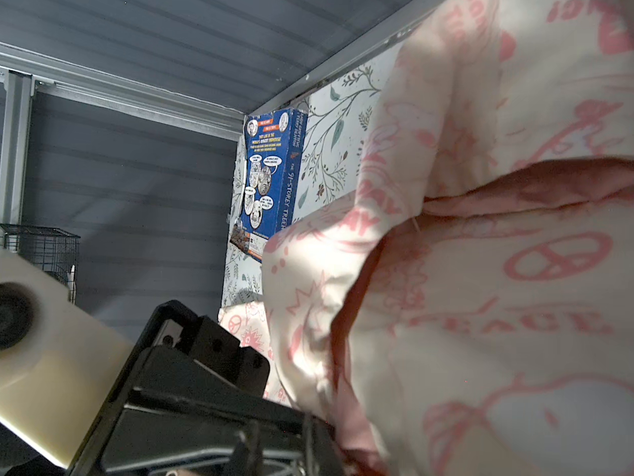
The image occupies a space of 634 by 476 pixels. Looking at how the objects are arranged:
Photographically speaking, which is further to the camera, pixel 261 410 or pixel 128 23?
pixel 128 23

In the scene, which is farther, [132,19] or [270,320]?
[132,19]

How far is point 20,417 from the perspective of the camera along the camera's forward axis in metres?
0.106

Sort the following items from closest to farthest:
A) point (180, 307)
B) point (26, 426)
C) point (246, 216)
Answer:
point (26, 426), point (180, 307), point (246, 216)

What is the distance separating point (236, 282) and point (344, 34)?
1.368 feet

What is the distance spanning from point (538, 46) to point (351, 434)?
0.446ft

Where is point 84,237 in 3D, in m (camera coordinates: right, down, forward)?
(-0.414, 0.000, 0.572)

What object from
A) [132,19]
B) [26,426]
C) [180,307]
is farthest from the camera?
[132,19]

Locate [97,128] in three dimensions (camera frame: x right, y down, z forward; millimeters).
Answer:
(-383, -176, 567)

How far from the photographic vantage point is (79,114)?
1.812ft

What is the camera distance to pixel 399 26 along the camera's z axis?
0.337 meters

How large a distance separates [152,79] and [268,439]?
24.29 inches

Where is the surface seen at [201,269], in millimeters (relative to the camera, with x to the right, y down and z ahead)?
(-240, 61, 677)

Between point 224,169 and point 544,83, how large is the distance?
62.5 cm

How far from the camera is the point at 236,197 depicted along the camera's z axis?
657 mm

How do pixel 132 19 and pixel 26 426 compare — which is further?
pixel 132 19

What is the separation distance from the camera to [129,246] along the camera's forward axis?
1.995 feet

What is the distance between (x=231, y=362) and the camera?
177mm

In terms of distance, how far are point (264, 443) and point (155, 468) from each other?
43mm

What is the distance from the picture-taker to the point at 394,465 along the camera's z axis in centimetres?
9.5

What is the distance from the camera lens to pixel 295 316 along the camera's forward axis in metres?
0.134

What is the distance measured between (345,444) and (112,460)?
8.0cm

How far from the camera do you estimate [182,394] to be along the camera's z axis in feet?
0.393
